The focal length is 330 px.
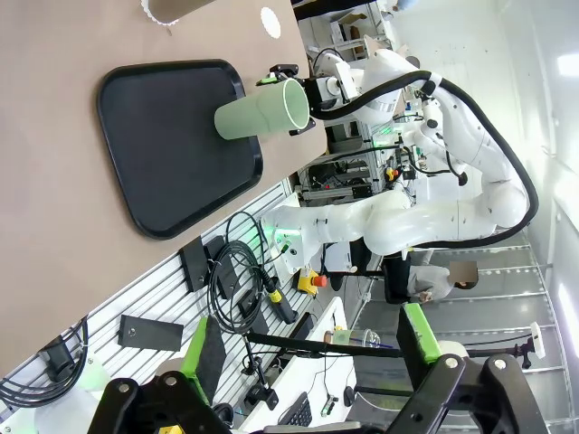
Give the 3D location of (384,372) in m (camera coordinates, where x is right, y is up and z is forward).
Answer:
(0.984, -1.546, 2.956)

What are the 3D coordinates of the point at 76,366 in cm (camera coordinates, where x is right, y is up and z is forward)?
(-33.9, -23.8, 41.4)

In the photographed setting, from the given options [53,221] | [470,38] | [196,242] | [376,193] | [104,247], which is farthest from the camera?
[470,38]

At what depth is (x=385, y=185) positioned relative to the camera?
96.87 inches

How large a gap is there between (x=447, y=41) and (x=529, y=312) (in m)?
4.08

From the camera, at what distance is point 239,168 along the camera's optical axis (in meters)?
0.64

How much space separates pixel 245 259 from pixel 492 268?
170.80 inches

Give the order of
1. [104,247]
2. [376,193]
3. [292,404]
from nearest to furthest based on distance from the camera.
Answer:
[104,247] → [292,404] → [376,193]

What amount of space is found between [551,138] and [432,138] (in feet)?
9.66

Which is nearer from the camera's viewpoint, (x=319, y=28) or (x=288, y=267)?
(x=288, y=267)

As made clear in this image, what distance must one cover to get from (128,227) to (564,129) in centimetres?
452.9

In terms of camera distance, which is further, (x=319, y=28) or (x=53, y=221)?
(x=319, y=28)

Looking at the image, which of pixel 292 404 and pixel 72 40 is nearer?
pixel 72 40

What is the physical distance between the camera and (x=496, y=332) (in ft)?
9.76

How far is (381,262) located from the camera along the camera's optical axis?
3089 mm

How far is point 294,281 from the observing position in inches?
42.84

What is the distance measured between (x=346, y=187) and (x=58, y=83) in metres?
2.40

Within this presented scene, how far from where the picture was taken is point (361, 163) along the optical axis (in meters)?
2.73

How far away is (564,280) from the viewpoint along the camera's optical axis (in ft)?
10.00

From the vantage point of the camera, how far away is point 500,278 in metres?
3.73

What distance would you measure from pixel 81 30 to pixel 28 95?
12.9 centimetres

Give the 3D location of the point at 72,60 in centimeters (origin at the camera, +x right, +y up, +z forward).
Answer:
(-28.5, 21.2, 33.4)

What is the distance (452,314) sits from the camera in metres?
3.50
